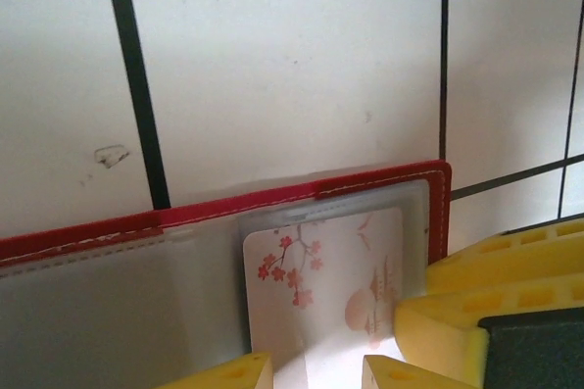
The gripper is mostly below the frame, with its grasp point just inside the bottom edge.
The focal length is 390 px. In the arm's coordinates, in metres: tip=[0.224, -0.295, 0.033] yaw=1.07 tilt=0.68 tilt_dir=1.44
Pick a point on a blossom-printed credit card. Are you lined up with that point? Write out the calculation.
Blossom-printed credit card: pixel (323, 278)
Where the gripper would land if lowered straight down: (287, 349)
Offset right in the picture ≈ 0.012 m
Offset up in the picture ≈ 0.017 m
Picture right, in the arm's axes = (cos(yaw), sin(yaw)) = (cos(1.07), sin(1.07)) = (0.480, 0.877)
Picture up, in the arm's axes = (-sin(yaw), cos(yaw)) = (-0.877, 0.480)
Move = offset right · picture right + offset up · picture up = 0.012 · (0.480, 0.877) + 0.017 · (-0.877, 0.480) = (-0.009, 0.019) m
New position = tip + move = (0.224, -0.295) + (-0.009, 0.019) = (0.215, -0.276) m
Distance to move = √((-0.009)² + 0.019²) = 0.021 m
Lined up (within 0.02 m)? 0.021 ≥ 0.02, so no
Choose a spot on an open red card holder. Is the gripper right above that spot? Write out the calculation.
Open red card holder: pixel (294, 195)
Where the gripper would land if lowered straight down: (287, 349)
Offset right in the picture ≈ 0.008 m
Offset up in the picture ≈ 0.040 m
Picture right, in the arm's axes = (cos(yaw), sin(yaw)) = (cos(1.07), sin(1.07)) = (0.480, 0.877)
Picture up, in the arm's axes = (-sin(yaw), cos(yaw)) = (-0.877, 0.480)
Move = offset right · picture right + offset up · picture up = 0.008 · (0.480, 0.877) + 0.040 · (-0.877, 0.480) = (-0.031, 0.026) m
New position = tip + move = (0.224, -0.295) + (-0.031, 0.026) = (0.193, -0.269) m
Distance to move = √((-0.031)² + 0.026²) = 0.040 m
Lined up (within 0.02 m)? 0.040 ≥ 0.02, so no
